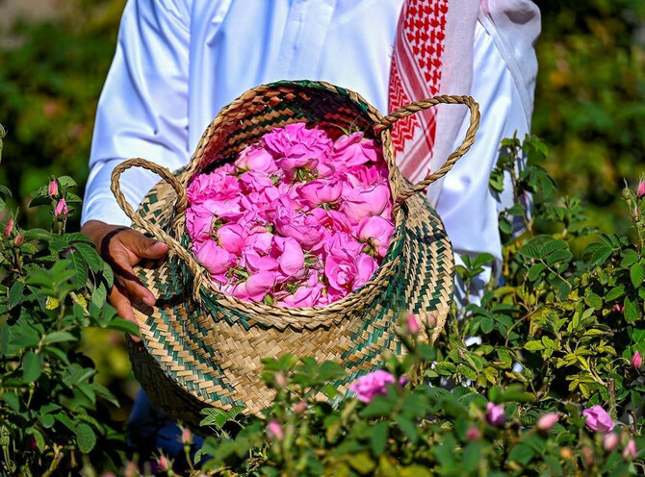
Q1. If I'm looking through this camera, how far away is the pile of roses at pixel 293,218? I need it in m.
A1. 1.463 metres

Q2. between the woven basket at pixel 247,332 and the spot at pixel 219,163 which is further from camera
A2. the spot at pixel 219,163

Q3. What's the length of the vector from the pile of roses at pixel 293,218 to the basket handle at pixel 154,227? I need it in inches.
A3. 6.6 inches

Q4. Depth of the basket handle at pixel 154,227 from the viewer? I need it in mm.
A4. 1395 millimetres

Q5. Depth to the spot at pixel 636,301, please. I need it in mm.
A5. 1467 millimetres

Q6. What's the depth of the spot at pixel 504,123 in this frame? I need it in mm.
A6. 1723 millimetres

